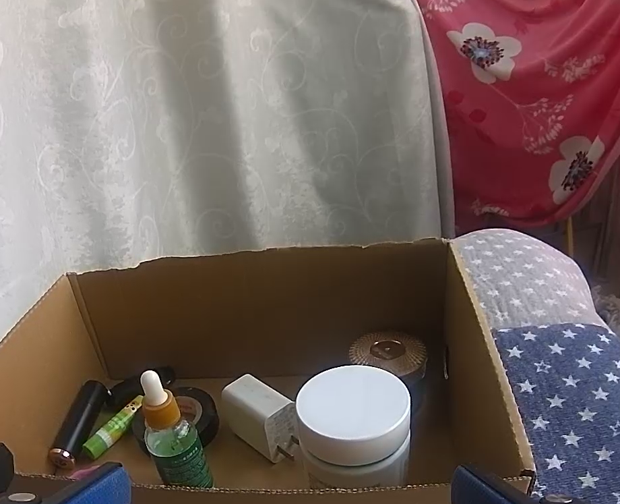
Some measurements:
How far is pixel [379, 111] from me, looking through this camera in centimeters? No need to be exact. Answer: 111 centimeters.
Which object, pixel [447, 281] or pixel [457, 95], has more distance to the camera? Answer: Pixel [457, 95].
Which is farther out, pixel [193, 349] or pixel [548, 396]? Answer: Pixel [193, 349].
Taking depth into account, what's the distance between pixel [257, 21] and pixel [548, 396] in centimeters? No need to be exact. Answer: 90 centimeters.
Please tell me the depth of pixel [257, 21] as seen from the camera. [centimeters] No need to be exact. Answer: 97 centimeters.
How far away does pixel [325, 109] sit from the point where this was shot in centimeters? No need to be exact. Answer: 109 centimeters.
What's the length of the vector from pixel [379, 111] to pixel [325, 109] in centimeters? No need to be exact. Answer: 12 centimeters.
